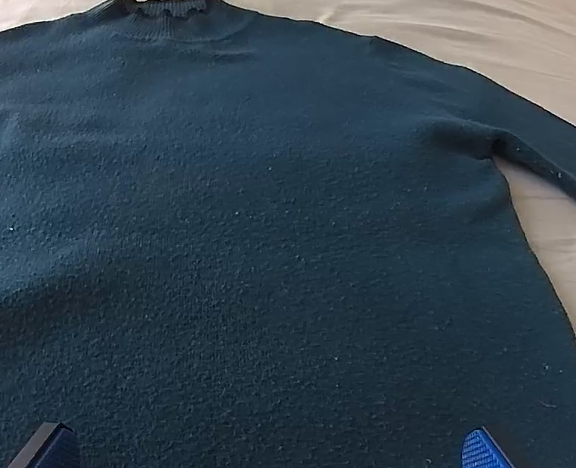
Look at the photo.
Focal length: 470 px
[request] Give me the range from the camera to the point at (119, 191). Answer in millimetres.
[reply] 263 mm
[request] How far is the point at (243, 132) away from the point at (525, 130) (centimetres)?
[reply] 24.0 cm
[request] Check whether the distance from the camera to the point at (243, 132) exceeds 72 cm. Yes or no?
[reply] no
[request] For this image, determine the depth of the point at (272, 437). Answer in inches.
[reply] 7.3 in
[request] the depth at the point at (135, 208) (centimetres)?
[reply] 25.5 cm
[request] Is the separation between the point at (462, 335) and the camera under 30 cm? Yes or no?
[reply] yes
